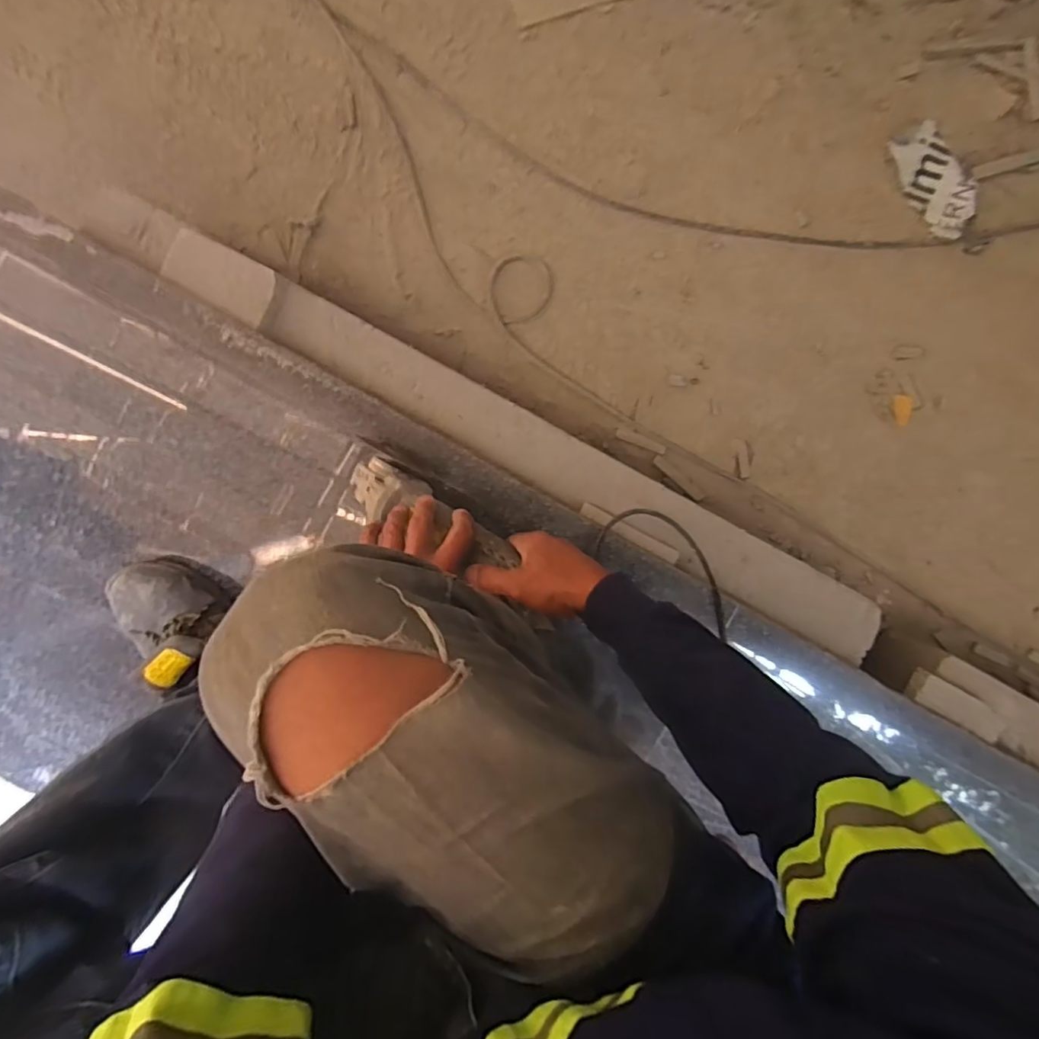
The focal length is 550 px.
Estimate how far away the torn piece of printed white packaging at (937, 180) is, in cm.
84.0
